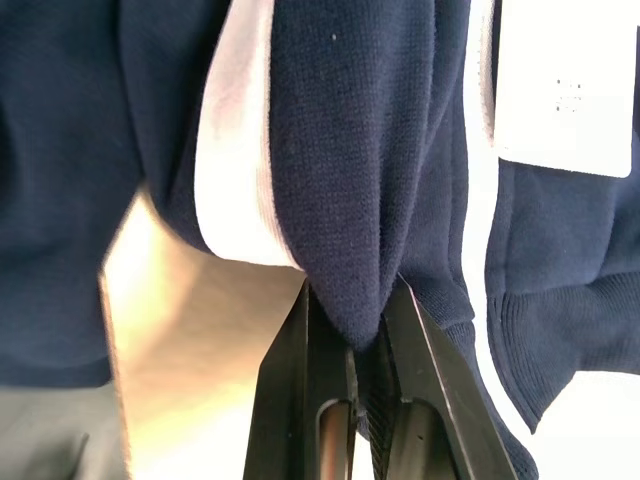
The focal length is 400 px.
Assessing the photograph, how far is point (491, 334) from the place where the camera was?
0.413 feet

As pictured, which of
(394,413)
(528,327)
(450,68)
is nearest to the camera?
(394,413)

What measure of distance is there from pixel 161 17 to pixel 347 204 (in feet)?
0.173

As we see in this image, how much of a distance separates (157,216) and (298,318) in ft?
0.144

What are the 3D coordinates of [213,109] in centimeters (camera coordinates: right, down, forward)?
(-1.9, -2.4, 7.2)

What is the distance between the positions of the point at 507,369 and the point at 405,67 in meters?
0.108

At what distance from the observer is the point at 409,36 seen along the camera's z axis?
0.065m

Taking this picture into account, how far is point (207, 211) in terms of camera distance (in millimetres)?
77

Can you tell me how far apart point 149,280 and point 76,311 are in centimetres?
1.7

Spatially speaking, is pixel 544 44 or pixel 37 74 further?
pixel 544 44

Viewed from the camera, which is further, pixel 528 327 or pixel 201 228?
pixel 528 327

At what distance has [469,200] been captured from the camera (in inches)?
4.44

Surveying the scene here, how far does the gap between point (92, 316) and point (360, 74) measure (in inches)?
3.16

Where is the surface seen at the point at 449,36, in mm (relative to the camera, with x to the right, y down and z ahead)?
(28, -43, 82)

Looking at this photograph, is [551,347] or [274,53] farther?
[551,347]

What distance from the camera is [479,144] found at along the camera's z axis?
112mm

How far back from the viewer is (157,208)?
0.287 ft

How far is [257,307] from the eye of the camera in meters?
0.105

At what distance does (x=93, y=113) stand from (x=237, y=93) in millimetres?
32

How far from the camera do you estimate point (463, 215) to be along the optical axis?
10.9 centimetres

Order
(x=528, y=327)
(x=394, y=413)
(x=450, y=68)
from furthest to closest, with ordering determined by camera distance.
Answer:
(x=528, y=327) → (x=450, y=68) → (x=394, y=413)

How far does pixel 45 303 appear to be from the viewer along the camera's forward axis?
0.283 feet

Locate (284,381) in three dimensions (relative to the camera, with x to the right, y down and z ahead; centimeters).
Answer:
(-0.5, 2.2, 6.0)
